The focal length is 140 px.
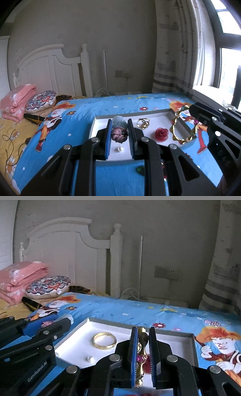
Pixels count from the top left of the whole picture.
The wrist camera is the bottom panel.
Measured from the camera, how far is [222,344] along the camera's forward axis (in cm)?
28.9

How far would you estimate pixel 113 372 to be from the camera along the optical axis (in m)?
0.070

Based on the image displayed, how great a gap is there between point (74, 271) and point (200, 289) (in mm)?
1077

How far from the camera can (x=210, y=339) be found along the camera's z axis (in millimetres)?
314

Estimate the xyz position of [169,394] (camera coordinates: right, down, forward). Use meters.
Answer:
(0.074, 0.160, 0.173)

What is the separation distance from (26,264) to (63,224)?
534 millimetres

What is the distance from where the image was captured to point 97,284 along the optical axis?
116.6 cm

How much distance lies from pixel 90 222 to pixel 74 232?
0.176m

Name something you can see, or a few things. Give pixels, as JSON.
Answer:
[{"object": "gold bangle", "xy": [104, 340]}, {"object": "gold chain bracelet", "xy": [140, 351]}]

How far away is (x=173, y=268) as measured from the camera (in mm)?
932

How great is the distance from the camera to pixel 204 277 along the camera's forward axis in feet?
2.818

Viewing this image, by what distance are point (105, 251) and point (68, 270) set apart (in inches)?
17.07

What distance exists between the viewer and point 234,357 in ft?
0.765

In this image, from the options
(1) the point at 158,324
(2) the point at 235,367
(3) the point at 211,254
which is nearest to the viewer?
(2) the point at 235,367

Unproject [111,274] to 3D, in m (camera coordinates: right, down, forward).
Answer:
(-0.071, -0.187, 1.067)

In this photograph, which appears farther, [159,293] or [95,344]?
[159,293]

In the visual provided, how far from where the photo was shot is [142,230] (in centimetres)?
92.0

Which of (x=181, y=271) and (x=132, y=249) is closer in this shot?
(x=181, y=271)
